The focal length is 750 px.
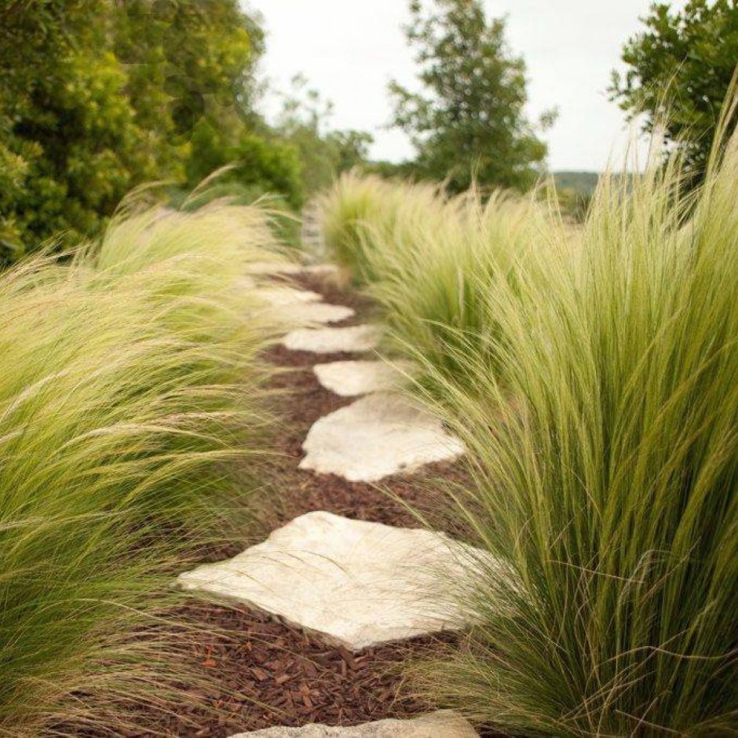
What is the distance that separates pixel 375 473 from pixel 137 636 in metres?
1.16

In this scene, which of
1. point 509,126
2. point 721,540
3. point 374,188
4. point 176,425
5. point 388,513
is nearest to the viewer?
point 721,540

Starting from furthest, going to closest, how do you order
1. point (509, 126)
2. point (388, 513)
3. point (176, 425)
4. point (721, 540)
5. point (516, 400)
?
1. point (509, 126)
2. point (388, 513)
3. point (176, 425)
4. point (516, 400)
5. point (721, 540)

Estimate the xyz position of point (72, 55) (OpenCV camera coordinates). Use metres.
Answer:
(-1.53, -1.61, 3.84)

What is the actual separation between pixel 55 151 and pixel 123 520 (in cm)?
296

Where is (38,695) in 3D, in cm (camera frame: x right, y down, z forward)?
(-57, 56, 129)

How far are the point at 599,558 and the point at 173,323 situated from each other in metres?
1.51

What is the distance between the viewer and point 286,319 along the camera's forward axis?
3.24 m

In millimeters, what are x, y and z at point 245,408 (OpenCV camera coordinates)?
(-424, 136, 2562)

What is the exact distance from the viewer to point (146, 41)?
19.2ft

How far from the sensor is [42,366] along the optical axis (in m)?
1.58

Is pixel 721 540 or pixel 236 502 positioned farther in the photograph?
pixel 236 502

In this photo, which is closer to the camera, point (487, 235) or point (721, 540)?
point (721, 540)

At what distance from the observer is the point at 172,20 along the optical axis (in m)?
5.80

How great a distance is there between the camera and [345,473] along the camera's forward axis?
263 centimetres

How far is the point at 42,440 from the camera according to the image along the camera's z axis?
137 centimetres

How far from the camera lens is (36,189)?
12.3ft

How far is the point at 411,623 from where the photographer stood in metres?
1.73

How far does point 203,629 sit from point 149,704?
22 centimetres

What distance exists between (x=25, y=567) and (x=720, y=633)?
116cm

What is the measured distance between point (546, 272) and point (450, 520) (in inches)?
32.6

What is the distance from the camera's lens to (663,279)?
1334 mm

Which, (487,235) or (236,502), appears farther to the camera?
(487,235)
